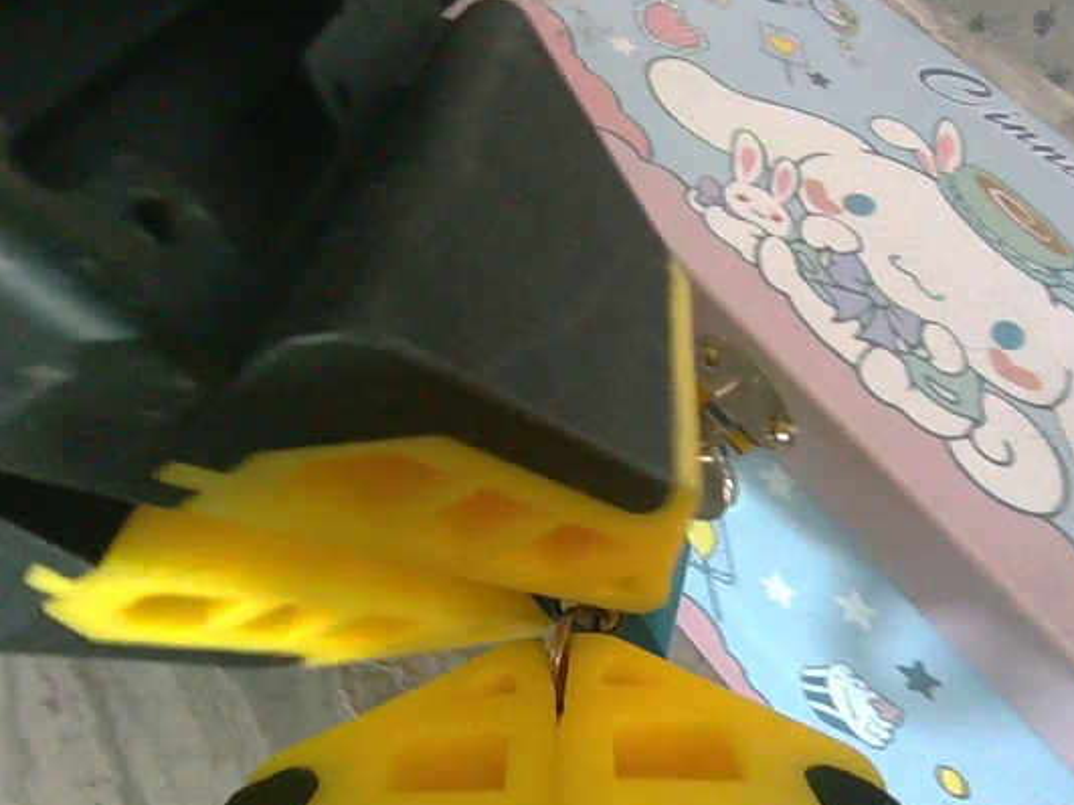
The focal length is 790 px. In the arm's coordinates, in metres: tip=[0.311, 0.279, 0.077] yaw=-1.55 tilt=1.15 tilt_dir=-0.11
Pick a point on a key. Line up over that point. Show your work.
Key: pixel (567, 636)
Going straight down, the gripper lands at: (559, 682)
Offset right in the image ≈ -0.001 m
Offset up in the image ≈ 0.003 m
Image right, in the arm's axes = (cos(yaw), sin(yaw)) = (cos(-1.55), sin(-1.55)) = (0.021, -1.000)
Image up, in the arm's axes = (-sin(yaw), cos(yaw)) = (1.000, 0.021)
Move = offset right × image right + offset up × image up = -0.001 × (0.021, -1.000) + 0.003 × (1.000, 0.021) = (0.003, 0.001) m
New position = tip + move = (0.311, 0.279) + (0.003, 0.001) = (0.314, 0.280) m
Distance to move = √(0.003² + 0.001²) = 0.003 m
Lined up before moving (within 0.02 m)? 0.003 < 0.02, so yes
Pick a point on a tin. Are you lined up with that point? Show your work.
Tin: pixel (872, 302)
Going straight down, the gripper lands at: (559, 682)
Offset right in the image ≈ 0.050 m
Offset up in the image ≈ 0.060 m
Image right, in the arm's axes = (cos(yaw), sin(yaw)) = (cos(-1.55), sin(-1.55)) = (0.021, -1.000)
Image up, in the arm's axes = (-sin(yaw), cos(yaw)) = (1.000, 0.021)
Move = offset right × image right + offset up × image up = 0.050 × (0.021, -1.000) + 0.060 × (1.000, 0.021) = (0.061, -0.049) m
New position = tip + move = (0.311, 0.279) + (0.061, -0.049) = (0.372, 0.230) m
Distance to move = √(0.061² + (-0.049)²) = 0.078 m
Lined up (within 0.02 m)? 0.078 ≥ 0.02, so no
